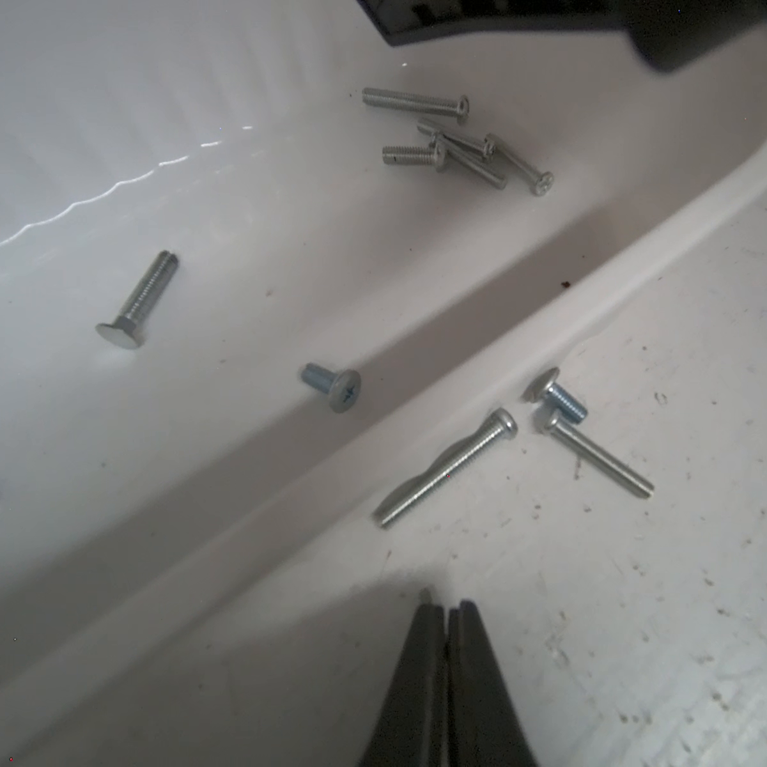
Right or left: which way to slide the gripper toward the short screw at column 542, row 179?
It's right for the short screw at column 542, row 179.

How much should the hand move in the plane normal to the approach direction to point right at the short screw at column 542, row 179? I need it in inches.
Aligning the claw with the short screw at column 542, row 179 in the gripper frame takes 1.3 inches to the right and 3.0 inches up.

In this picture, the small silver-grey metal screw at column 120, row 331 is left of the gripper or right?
Left, I think.

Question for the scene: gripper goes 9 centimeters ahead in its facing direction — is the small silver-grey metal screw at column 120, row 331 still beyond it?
No

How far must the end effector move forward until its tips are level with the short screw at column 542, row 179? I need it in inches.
I'd say 4.2 inches.

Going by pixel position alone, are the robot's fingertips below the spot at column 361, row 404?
Yes.

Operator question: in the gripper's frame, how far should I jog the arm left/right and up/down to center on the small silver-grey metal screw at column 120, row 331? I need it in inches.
Go 3.8 inches to the left and 1.6 inches up.

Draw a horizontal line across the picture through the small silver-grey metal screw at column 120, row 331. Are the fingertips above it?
No.

